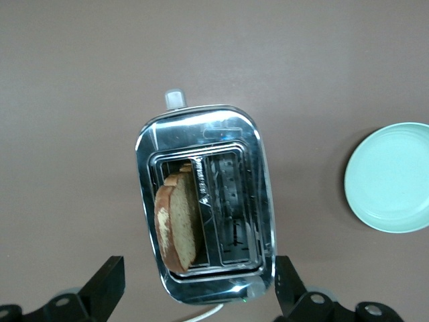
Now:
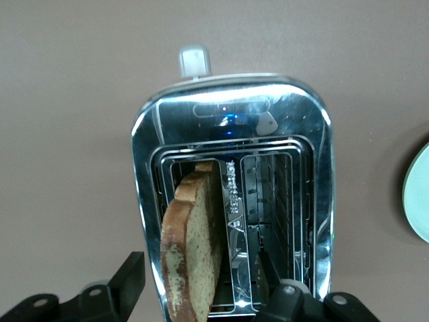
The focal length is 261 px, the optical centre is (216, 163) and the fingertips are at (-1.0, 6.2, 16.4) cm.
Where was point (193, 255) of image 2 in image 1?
[175, 217]
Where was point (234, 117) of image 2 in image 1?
[198, 131]
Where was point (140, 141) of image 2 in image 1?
[141, 150]
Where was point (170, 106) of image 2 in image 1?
[159, 126]
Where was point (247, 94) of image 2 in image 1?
[205, 117]
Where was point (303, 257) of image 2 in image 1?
[253, 224]
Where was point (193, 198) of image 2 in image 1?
[175, 183]
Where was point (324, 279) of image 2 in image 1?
[270, 238]
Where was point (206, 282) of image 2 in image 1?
[187, 242]
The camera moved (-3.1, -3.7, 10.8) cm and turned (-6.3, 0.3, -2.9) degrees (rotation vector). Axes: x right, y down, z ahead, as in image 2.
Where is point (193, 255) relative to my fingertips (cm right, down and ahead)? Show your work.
In image 1: (175, 217)
Lens distortion: small
With the camera's turn undone = (175, 217) rotated by (6.3, -0.3, 2.9) degrees = (172, 186)
Parallax in y = 186 − 255 = -69 px
Pixels from centre = 186 − 163 = 23 px
Depth = (focal length × move down − pixels from centre × move ahead) / parallax = (261 × (-3.7) − 23 × 10.8) / (-69) = (-965.7 − 248.4) / (-69) = -1214.1 / (-69) = 17.6 cm
Right of the camera = (x − centre x) × depth / focal length = (193 − 216) × 17.6 / 261 = -1.6 cm
Down from the camera = (y − centre y) × depth / focal length = (255 − 163) × 17.6 / 261 = 6.2 cm
From the fingertips = (right, down, depth) − fingertips = (-1.6, 6.2, 17.6) − (-1.0, 6.2, 16.4) = (-0.6, 0.0, 1.2) cm
Between the fingers? maybe
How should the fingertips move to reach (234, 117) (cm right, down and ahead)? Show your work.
In image 1: (198, 131)
Lens distortion: small
With the camera's turn undone = (198, 131) rotated by (6.3, -0.3, 2.9) degrees = (199, 100)
Parallax in x = 199 − 234 = -35 px
Pixels from centre = 199 − 216 = -17 px
Depth = (focal length × move right − pixels from centre × move ahead) / parallax = (261 × (-3.1) − (-17) × 10.8) / (-35) = (-809.1 − (-183.6)) / (-35) = -625.5 / (-35) = 17.9 cm
Right of the camera = (x − centre x) × depth / focal length = (234 − 216) × 17.9 / 261 = 1.2 cm
Down from the camera = (y − centre y) × depth / focal length = (117 − 163) × 17.9 / 261 = -3.2 cm
From the fingertips = (right, down, depth) − fingertips = (1.2, -3.2, 17.9) − (-1.0, 6.2, 16.4) = (2.2, -9.4, 1.5) cm
Between the fingers? no
